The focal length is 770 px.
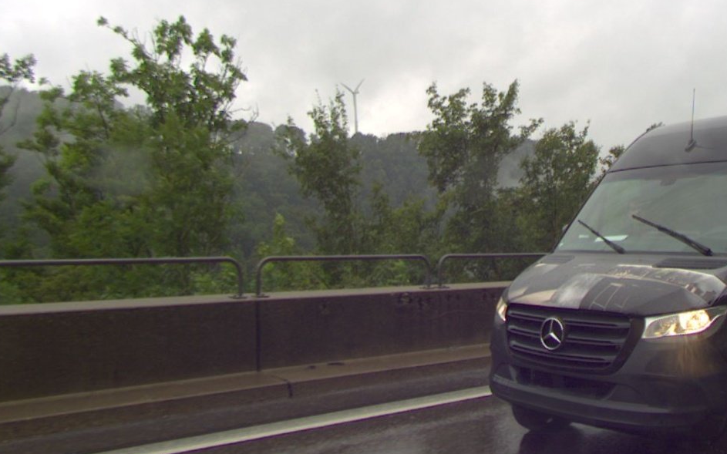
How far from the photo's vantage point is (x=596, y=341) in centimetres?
512

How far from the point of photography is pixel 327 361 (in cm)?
820

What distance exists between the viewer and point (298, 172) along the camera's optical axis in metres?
17.2

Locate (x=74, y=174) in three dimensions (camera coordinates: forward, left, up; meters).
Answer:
(19.59, 7.02, 1.22)

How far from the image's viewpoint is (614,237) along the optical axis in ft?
20.9

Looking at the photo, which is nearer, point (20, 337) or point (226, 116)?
point (20, 337)

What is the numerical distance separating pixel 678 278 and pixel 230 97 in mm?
18286

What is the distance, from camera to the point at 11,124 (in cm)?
1855

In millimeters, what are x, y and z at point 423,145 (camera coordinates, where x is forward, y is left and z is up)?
(19099, -1534, 1954)

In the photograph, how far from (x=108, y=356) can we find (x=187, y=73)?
49.1 feet

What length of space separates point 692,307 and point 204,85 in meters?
19.5

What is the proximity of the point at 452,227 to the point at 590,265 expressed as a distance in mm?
14740

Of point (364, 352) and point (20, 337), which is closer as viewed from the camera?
point (20, 337)

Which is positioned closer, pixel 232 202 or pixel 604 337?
pixel 604 337

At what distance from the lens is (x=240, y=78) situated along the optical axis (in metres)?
22.5

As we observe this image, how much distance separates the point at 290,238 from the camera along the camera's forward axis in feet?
54.5

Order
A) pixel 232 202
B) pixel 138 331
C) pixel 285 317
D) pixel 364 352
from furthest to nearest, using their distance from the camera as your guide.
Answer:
pixel 232 202 > pixel 364 352 > pixel 285 317 > pixel 138 331

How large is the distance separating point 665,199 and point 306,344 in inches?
153

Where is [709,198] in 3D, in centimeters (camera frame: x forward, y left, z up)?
(670, -315, 25)

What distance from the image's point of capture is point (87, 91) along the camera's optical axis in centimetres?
2165

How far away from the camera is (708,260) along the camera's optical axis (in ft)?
16.0

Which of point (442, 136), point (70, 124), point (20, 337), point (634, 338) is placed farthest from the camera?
point (70, 124)

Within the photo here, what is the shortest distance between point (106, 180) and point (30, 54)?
3.30m
